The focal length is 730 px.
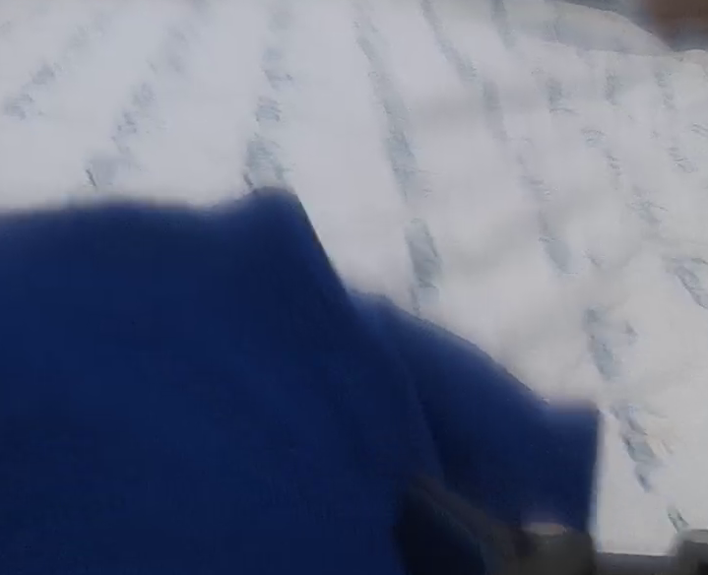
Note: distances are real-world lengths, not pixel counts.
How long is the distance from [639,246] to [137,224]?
0.694 ft

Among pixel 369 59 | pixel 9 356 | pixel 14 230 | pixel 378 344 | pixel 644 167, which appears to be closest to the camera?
pixel 9 356

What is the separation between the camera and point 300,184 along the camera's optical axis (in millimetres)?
301

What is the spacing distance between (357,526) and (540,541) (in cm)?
6.6

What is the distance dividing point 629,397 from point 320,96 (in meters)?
0.244

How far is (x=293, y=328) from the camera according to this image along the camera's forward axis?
0.200 meters

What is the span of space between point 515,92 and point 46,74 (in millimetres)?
288

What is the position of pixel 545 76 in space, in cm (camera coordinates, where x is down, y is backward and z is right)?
(-14.9, -50.2, 14.2)

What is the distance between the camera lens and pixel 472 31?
57.8cm

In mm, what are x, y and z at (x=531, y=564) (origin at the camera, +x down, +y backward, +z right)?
(34, -86, 24)

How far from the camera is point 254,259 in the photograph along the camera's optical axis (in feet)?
0.737

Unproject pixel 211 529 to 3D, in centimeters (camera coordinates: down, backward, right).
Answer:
(5.0, -14.5, -2.9)

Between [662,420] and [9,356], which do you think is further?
[662,420]

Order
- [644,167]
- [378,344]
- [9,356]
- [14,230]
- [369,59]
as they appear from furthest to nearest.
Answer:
[369,59] → [644,167] → [14,230] → [378,344] → [9,356]

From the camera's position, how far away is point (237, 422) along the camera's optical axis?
0.567 ft

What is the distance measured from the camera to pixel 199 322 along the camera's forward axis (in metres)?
0.198

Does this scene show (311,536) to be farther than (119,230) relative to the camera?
No

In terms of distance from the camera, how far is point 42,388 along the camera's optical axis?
165 mm

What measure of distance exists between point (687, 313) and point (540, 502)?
0.148m

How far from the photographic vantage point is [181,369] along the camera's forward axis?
18.3 centimetres

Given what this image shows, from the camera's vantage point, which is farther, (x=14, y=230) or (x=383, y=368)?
(x=14, y=230)

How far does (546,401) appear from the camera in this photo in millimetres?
211

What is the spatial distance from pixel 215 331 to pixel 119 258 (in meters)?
0.050
